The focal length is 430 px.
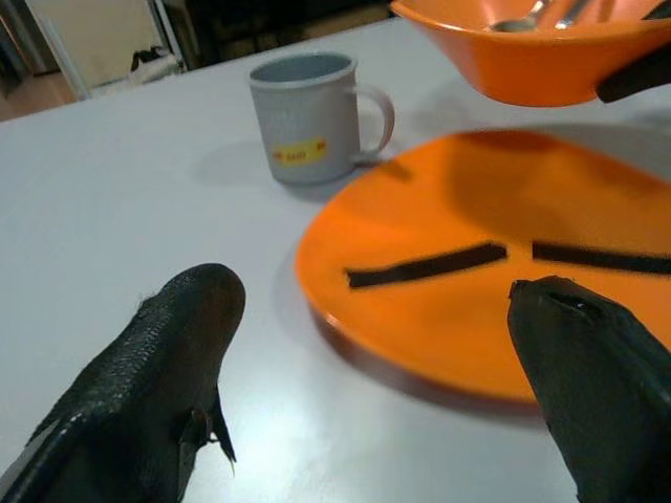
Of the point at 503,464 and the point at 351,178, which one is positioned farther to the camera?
the point at 351,178

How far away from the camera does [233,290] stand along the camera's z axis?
0.313 ft

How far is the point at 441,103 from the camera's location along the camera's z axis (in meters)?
0.414

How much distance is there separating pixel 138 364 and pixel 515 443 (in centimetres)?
13.9

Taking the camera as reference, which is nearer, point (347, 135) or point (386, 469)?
point (386, 469)

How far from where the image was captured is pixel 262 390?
18.6 cm

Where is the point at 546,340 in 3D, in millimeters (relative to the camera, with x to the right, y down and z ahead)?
(40, 17, 83)

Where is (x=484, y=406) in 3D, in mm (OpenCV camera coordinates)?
(56, 59, 166)

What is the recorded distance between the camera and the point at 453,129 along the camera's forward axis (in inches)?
14.49

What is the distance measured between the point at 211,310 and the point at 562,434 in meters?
0.070

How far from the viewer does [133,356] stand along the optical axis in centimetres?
6.4

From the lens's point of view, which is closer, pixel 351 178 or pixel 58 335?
pixel 58 335

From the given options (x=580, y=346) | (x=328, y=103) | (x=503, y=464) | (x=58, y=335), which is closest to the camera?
(x=580, y=346)

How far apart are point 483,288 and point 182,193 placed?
0.237 metres

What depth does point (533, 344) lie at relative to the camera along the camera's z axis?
3.48 inches

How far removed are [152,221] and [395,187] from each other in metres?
0.175

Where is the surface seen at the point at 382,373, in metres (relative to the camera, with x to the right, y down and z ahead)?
(0.018, 0.051, 0.185)

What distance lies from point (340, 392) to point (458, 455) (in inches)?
2.06

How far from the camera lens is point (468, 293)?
0.213 metres

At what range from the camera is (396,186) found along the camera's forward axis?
292 mm

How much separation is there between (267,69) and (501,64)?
18.0cm

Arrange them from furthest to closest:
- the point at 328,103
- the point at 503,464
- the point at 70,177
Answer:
the point at 70,177 → the point at 328,103 → the point at 503,464

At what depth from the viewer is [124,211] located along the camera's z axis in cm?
32.5
